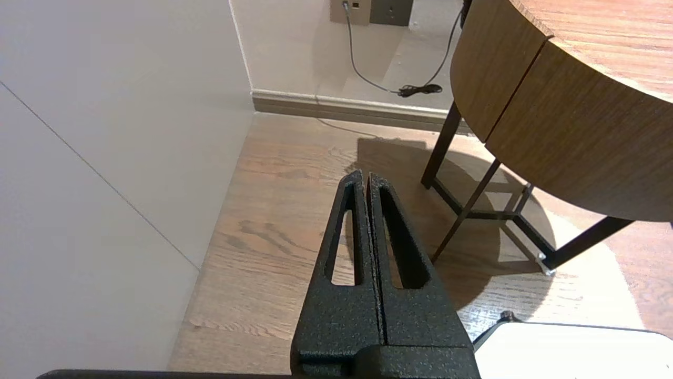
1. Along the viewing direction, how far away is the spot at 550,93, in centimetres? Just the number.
35.6
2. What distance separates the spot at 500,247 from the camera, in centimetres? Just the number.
94.6
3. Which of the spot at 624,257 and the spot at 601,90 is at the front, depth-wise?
spot at 601,90
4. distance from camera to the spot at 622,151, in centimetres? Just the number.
34.2
